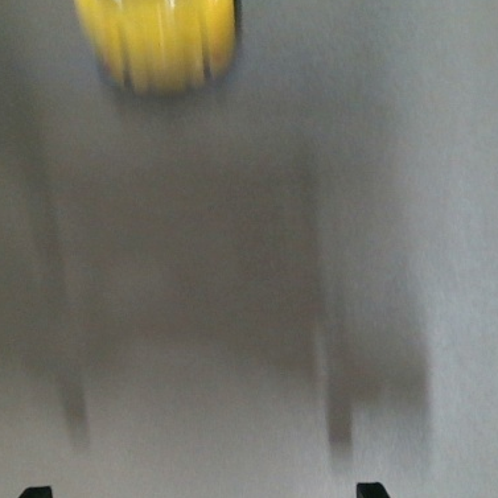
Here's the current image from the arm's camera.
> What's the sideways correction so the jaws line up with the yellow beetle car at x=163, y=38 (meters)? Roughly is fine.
left by 0.01
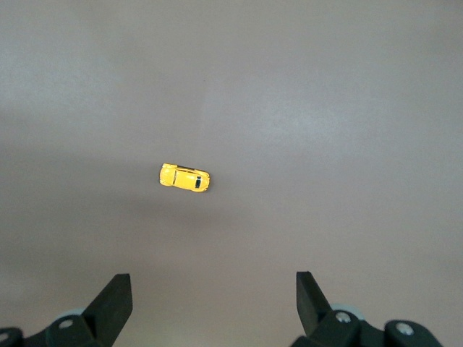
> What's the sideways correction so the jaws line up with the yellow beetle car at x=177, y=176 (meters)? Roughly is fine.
left by 0.10
